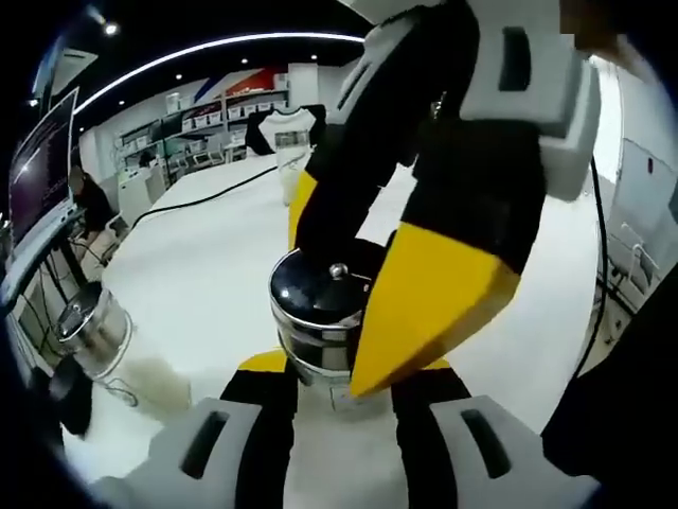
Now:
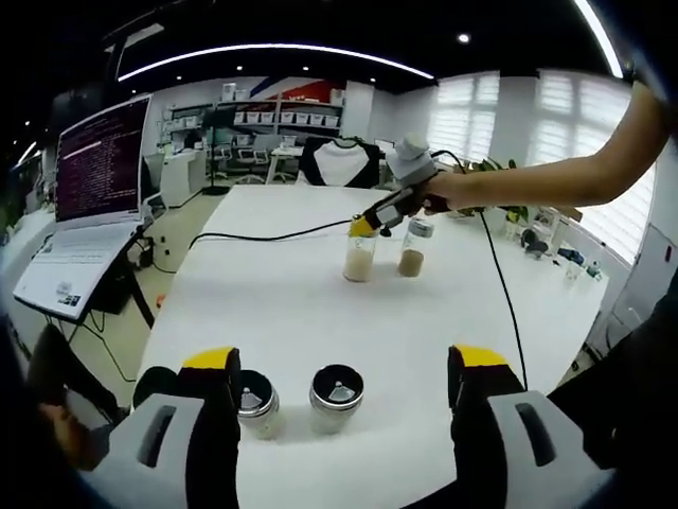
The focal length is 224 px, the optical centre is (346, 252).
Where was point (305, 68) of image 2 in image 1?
[244, 60]
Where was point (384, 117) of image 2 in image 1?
[331, 90]
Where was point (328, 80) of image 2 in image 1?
[269, 67]
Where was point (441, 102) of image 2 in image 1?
hidden
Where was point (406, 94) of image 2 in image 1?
[350, 64]
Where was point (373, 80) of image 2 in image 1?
[314, 57]
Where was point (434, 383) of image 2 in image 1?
hidden
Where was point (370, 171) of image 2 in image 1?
[319, 129]
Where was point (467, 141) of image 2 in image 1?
hidden
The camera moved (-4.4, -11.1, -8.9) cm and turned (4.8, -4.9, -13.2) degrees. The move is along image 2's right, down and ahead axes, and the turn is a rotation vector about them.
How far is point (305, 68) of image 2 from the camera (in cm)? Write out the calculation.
In image 1: (244, 60)
Lens distortion: too large to triangulate
Depth: about 363.5 cm
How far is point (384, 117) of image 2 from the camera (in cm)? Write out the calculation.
In image 1: (331, 90)
Lens distortion: too large to triangulate
Depth: about 468.6 cm
